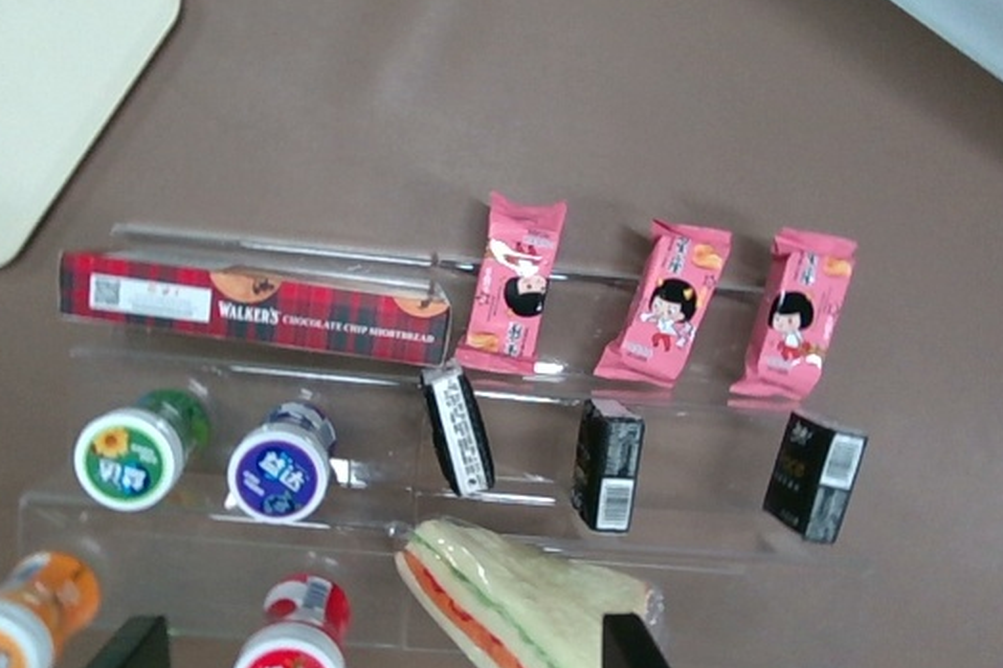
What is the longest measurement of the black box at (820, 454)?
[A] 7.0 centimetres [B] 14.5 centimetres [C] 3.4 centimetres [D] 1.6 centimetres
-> [A] 7.0 centimetres
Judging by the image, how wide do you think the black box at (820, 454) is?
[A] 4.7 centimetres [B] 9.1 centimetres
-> [A] 4.7 centimetres
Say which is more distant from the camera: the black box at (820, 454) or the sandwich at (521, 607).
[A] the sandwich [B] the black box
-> [B] the black box
